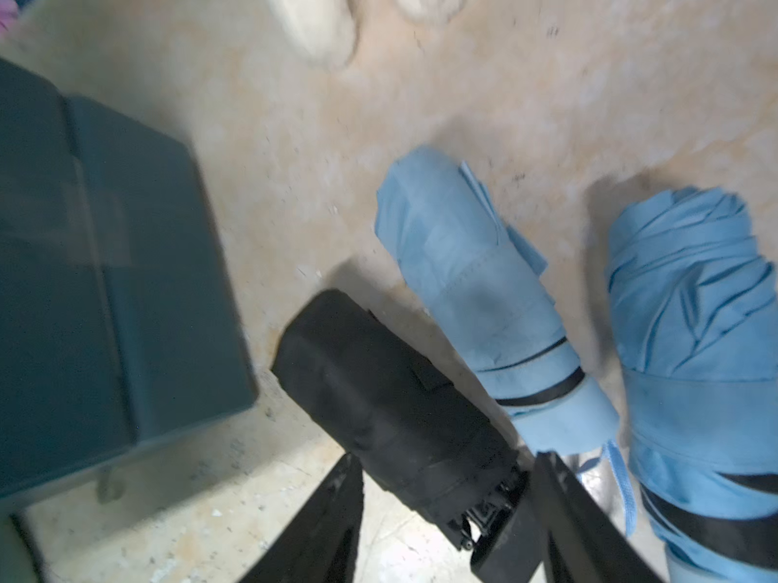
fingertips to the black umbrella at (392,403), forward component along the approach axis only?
6.3 cm

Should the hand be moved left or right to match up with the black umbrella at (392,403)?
left

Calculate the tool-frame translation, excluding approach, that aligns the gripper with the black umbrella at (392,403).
left by 2.3 cm, then down by 3.8 cm

